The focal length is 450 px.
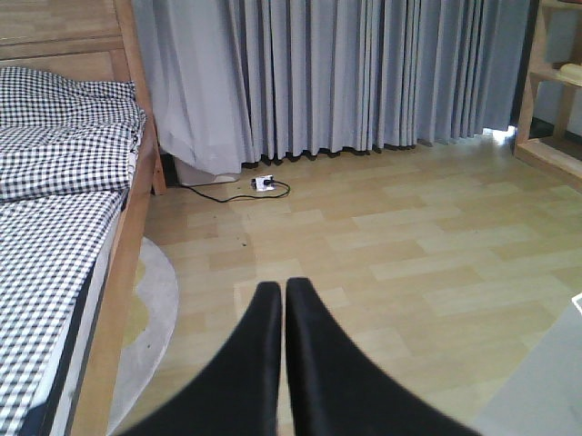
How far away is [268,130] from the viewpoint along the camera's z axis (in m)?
2.504

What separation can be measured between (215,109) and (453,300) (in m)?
1.414

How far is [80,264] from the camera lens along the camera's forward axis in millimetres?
954

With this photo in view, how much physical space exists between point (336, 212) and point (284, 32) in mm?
979

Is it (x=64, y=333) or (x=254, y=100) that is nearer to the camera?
(x=64, y=333)

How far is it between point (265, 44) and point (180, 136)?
63.6 centimetres

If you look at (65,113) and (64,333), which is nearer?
(64,333)

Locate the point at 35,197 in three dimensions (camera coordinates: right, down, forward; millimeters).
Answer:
(-667, -6, 1229)

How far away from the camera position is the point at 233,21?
221.3 centimetres

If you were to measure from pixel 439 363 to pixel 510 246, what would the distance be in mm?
721

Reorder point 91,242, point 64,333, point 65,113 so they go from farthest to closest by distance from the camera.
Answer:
1. point 65,113
2. point 91,242
3. point 64,333

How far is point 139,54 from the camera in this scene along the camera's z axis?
6.679 ft

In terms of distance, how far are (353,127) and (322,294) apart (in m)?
1.333

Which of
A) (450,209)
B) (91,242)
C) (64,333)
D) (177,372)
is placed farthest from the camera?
(450,209)

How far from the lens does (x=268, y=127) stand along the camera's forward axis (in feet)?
8.187

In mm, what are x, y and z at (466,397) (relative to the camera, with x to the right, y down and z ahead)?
(476, 509, 1169)

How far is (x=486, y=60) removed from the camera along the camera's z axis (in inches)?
101.08

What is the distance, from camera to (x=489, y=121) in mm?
2775

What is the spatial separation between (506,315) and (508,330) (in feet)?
0.214

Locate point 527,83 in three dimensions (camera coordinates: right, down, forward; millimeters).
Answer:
(1287, -610, 2374)

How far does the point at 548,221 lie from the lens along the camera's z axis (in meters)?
1.917

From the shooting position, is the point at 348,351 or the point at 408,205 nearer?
the point at 348,351

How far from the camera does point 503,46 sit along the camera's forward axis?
100.35 inches
